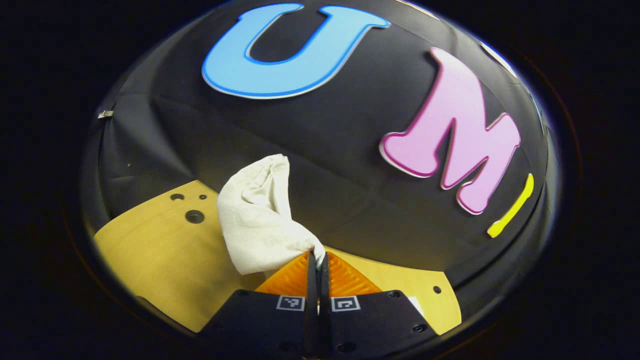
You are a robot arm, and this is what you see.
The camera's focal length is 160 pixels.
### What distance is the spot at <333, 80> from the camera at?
19.1 cm.

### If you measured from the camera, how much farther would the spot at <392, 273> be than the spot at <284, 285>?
30.7 cm.

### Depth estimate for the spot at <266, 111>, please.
22.9 cm.

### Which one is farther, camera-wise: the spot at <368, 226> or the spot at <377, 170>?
The spot at <368, 226>.

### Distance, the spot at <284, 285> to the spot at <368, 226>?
27.1 cm.

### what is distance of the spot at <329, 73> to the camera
18.3 cm.

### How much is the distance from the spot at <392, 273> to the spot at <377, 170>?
38.9 cm.

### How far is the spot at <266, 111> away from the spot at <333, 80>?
12.2 cm.

